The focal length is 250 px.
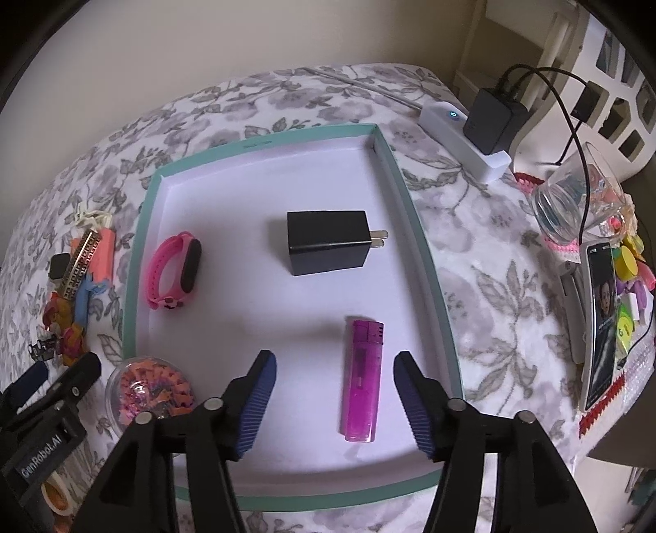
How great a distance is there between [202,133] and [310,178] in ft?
0.603

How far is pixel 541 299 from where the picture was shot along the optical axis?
0.582 ft

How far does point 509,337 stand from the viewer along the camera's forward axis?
0.552ft

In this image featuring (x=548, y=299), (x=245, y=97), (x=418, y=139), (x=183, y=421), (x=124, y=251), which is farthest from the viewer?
(x=245, y=97)

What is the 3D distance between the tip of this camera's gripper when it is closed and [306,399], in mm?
51

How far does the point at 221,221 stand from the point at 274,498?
222mm

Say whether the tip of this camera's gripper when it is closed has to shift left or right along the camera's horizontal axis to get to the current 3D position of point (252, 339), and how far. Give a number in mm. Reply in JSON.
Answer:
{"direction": "left", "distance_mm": 57}

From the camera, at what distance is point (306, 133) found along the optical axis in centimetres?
20.6

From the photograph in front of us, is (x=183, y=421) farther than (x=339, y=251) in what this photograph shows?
No

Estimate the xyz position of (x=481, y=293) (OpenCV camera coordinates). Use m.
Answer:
(0.122, 0.004, 0.180)

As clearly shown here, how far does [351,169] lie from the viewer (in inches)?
8.60

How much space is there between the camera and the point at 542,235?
0.658ft

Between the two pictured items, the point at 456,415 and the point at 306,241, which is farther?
the point at 306,241

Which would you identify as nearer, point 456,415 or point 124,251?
point 456,415

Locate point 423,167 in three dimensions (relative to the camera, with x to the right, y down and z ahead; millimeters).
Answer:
(92, -123, 223)

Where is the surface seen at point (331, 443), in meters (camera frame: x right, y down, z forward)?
(-0.001, 0.104, 0.148)

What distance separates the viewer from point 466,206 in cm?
20.8

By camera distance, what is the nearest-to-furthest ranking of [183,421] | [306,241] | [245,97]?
1. [183,421]
2. [306,241]
3. [245,97]

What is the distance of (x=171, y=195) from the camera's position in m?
0.216

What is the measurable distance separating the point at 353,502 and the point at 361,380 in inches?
3.24

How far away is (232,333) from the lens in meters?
0.172

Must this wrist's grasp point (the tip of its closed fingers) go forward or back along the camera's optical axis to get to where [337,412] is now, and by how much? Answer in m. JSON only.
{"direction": "forward", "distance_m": 0.026}

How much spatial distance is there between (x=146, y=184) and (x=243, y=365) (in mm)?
255

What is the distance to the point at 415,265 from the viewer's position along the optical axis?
183 millimetres

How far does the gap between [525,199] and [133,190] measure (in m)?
0.476

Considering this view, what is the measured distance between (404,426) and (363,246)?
12.4 cm

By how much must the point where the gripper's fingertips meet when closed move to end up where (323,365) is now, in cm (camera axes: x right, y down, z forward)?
(-0.7, 1.5, 3.6)
